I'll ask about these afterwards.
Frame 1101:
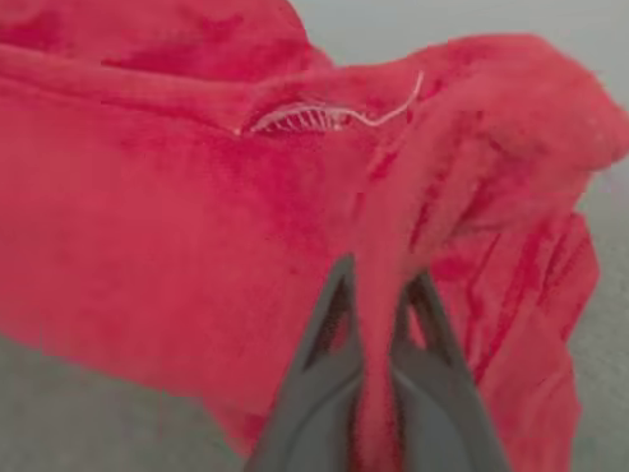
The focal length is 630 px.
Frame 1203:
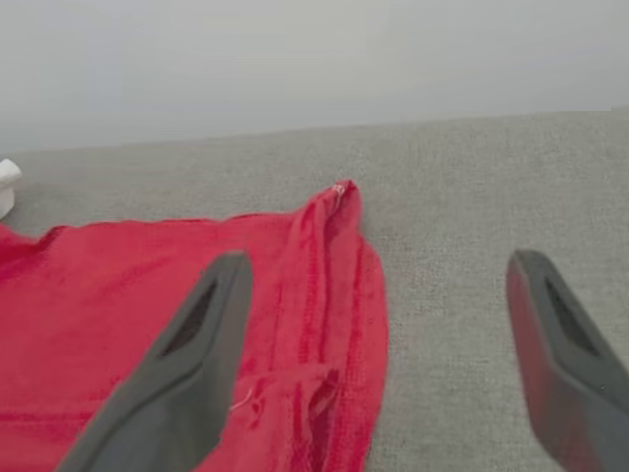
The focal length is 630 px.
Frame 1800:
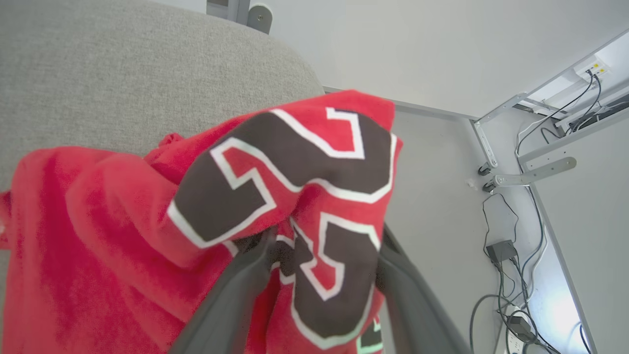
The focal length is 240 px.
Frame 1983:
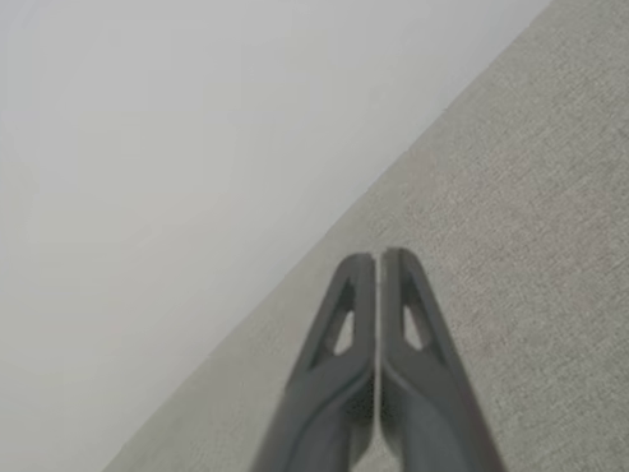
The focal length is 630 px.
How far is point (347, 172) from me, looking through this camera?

67.6 cm

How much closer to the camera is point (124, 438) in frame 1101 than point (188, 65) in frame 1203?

39.8 cm

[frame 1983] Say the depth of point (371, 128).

65.1 cm

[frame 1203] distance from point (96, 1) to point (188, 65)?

9.5 cm

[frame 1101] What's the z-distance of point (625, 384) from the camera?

21.7 cm

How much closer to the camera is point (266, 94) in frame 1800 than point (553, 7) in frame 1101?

11.2 cm

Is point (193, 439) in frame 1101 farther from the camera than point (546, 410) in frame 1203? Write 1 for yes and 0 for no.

1

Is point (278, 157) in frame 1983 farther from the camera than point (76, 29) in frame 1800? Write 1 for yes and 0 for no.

1

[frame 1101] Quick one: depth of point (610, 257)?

25.8 cm

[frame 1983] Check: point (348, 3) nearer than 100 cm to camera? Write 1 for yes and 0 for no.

1

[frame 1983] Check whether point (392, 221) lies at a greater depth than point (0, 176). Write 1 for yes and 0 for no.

0

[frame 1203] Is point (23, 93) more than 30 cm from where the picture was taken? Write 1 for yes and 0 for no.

1

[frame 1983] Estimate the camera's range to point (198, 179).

67.1 cm

